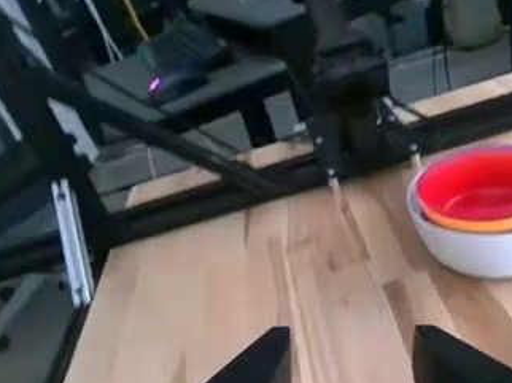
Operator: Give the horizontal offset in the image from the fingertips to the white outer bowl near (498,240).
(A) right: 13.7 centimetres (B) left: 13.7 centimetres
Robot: A
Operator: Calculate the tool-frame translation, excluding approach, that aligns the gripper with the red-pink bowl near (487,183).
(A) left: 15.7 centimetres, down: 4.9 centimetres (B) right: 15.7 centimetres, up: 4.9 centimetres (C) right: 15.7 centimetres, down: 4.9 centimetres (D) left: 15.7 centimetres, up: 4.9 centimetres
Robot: C
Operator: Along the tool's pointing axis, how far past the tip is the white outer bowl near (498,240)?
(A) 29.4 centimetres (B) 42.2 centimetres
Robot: A
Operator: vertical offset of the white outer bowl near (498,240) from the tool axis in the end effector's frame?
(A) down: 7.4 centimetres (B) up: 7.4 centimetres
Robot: A
